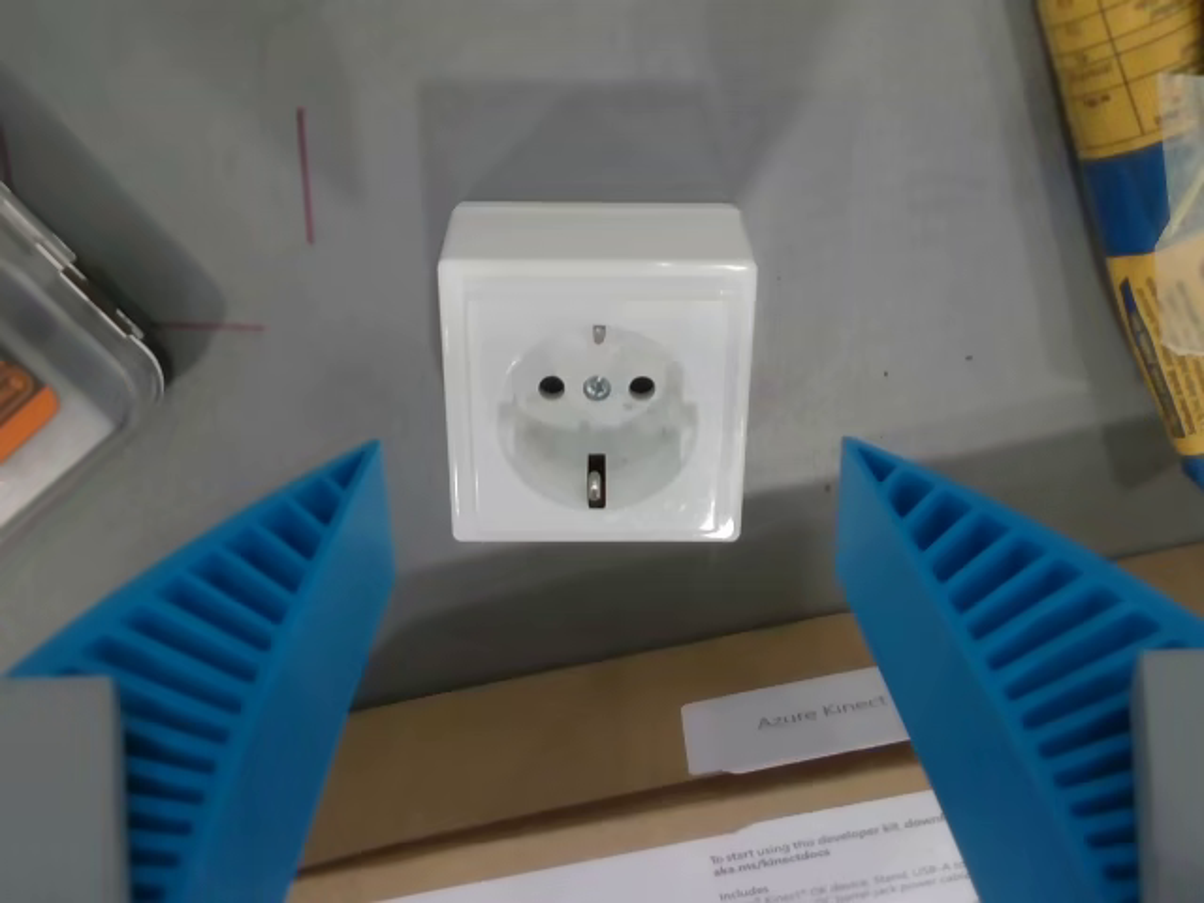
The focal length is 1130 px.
(1) Who's closer to the camera, the white socket or the brown cardboard box at pixel (546, 770)?
Solution: white socket
(2) Determine the physical width of the white socket. In centimeters, please. Number only.
Solution: 5.9
